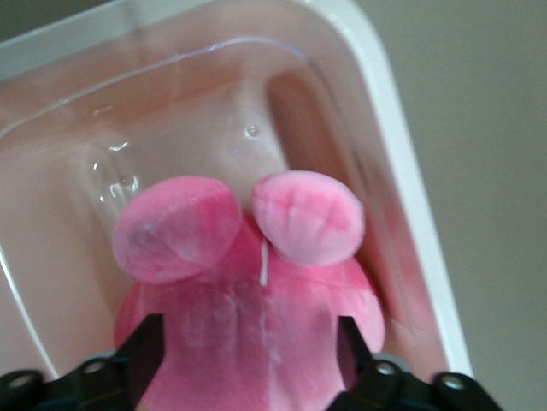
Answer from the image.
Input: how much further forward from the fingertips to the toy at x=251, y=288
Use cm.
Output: 1.3 cm
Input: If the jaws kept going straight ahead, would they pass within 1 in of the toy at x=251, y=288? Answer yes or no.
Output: Yes
